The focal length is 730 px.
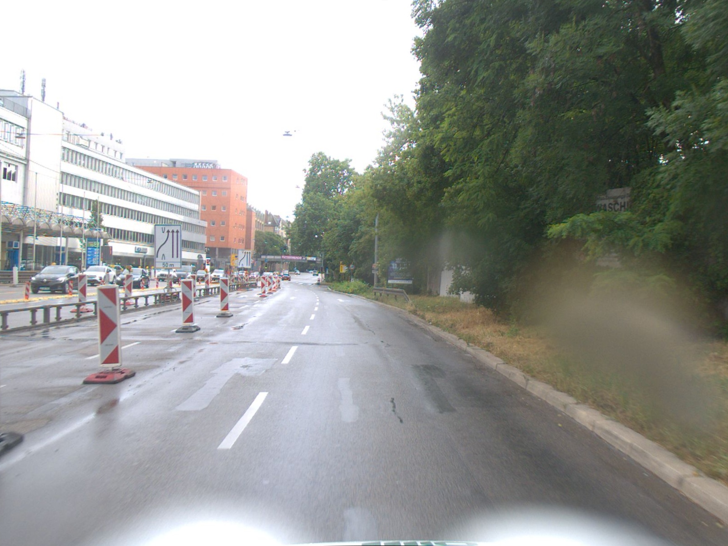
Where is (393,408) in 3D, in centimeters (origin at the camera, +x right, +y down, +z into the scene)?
(34, 148, 839)

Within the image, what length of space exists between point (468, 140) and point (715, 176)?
29.5 feet

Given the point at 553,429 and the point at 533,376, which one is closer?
the point at 553,429

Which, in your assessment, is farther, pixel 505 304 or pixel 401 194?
pixel 401 194

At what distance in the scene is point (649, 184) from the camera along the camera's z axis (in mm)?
13722

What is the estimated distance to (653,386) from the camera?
7.89 m

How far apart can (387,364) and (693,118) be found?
589 cm

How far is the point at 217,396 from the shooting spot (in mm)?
8927

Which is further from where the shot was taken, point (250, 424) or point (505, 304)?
point (505, 304)

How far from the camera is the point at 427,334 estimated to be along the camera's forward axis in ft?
62.7

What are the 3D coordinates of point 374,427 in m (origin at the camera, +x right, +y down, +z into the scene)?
(0.11, 1.47, 7.31)

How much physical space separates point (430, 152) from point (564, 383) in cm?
1423

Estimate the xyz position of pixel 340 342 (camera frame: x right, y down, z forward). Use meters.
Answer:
(-0.53, 1.47, 16.35)

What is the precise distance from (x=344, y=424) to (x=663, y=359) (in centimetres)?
465

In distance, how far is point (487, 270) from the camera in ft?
60.2

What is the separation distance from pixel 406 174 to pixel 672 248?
55.9 feet

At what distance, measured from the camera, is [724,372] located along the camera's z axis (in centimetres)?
858

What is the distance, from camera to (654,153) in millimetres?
24384

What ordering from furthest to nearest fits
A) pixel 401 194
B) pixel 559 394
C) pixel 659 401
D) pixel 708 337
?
pixel 401 194 → pixel 708 337 → pixel 559 394 → pixel 659 401

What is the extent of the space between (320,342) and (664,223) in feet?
24.5

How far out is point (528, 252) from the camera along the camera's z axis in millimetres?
17534

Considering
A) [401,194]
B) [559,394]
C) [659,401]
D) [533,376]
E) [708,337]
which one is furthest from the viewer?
[401,194]

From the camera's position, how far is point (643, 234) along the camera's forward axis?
12.2 m
